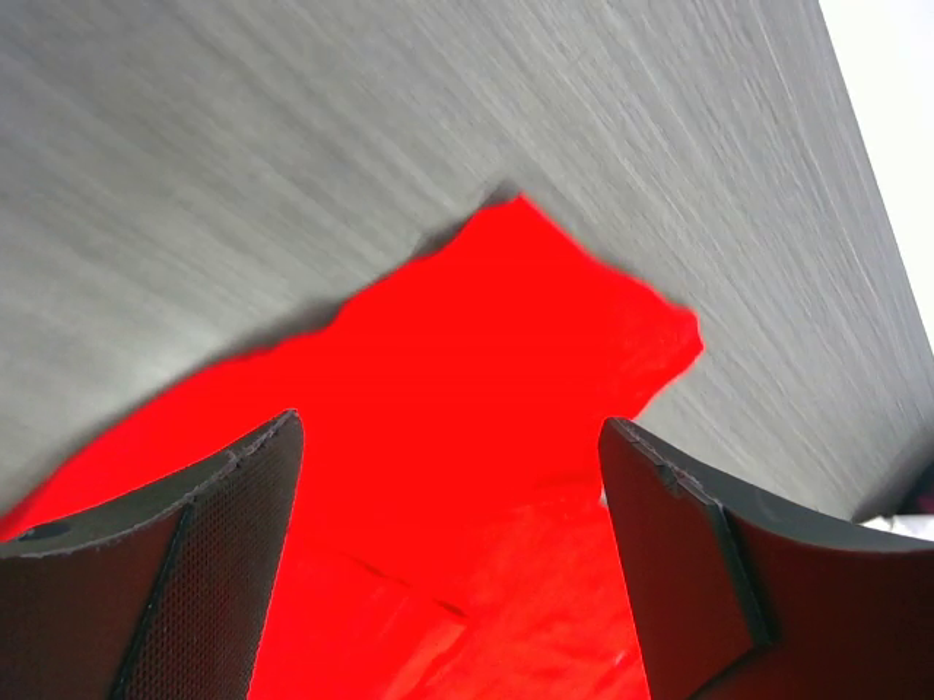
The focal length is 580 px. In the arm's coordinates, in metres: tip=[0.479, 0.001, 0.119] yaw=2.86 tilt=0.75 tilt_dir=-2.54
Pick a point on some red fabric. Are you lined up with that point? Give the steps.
Red fabric: at (448, 569)
Going straight down, the gripper lands at: (333, 331)
Gap right in the image ~ 0.054 m
Gap up in the image ~ -0.140 m
Image right, in the arm's axes = (cos(yaw), sin(yaw)) = (cos(2.86), sin(2.86)) = (-0.961, 0.278)
Image up, in the arm's axes = (-sin(yaw), cos(yaw)) = (-0.278, -0.961)
Move = gap right * image right + gap up * image up = 0.054 * (-0.961, 0.278) + (-0.140) * (-0.278, -0.961) = (-0.013, 0.150) m
Goal = tip + move = (0.479, 0.001) + (-0.013, 0.150) = (0.466, 0.151) m
Distance to move = sqrt((-0.013)**2 + 0.150**2) = 0.151 m
Lined up (within 0.02 m)? 0.151 >= 0.02, so no
